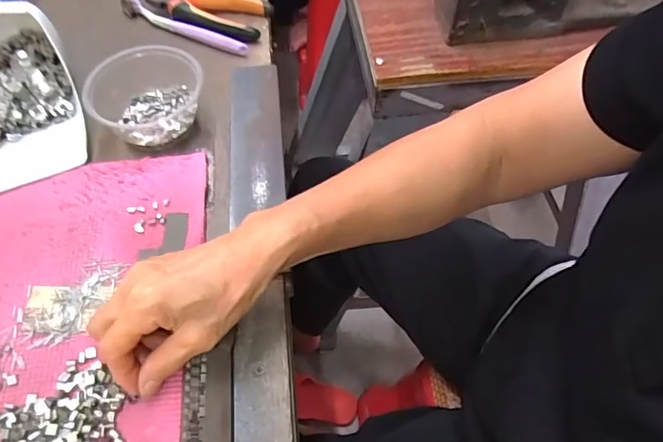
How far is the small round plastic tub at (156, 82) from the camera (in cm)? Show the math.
Endpoints: (81, 97), (200, 97)
Real span ≈ 11.4 cm
Span in pixels = 200 − 81 = 119 px
Focal length ≈ 470 px
Distance from the camera = focal length × real span / span in pixels = 470 × 11.4 / 119 = 45.0 cm
